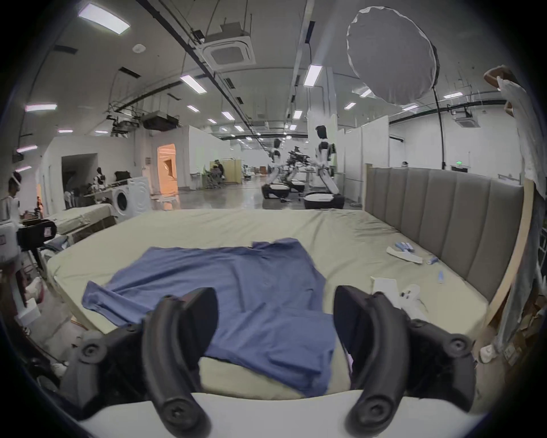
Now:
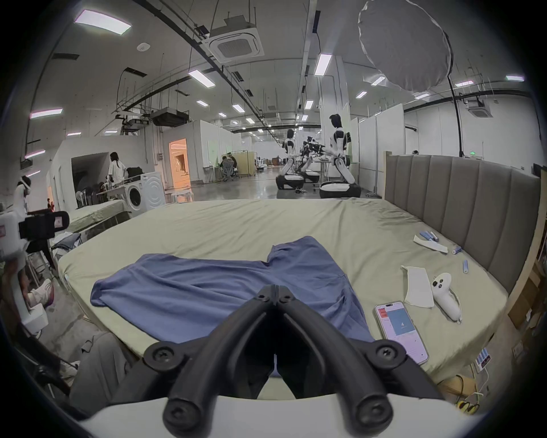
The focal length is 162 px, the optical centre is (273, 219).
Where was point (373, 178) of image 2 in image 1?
[358, 189]
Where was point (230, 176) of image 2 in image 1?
[217, 183]
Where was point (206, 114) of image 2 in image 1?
[196, 119]
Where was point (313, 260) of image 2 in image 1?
[285, 269]
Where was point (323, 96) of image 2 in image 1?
[311, 107]
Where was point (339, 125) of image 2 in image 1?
[324, 136]
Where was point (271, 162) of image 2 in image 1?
[259, 170]
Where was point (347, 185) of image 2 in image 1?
[331, 195]
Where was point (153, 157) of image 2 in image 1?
[141, 161]
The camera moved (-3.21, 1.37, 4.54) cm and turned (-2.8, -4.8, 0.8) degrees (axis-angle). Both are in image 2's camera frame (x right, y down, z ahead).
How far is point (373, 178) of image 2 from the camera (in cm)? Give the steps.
Match in image 1: (358, 189)
Lens distortion: too large to triangulate
Estimated depth ≈ 315.8 cm
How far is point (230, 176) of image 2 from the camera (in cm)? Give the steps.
Match in image 1: (217, 183)
Lens distortion: small
Corrected for the turn = (217, 183) rotated by (2.8, 4.8, -0.8) degrees = (231, 176)
Disparity in x = 231 − 230 = 1 px, too small to triangulate
Estimated depth ≈ 735.6 cm
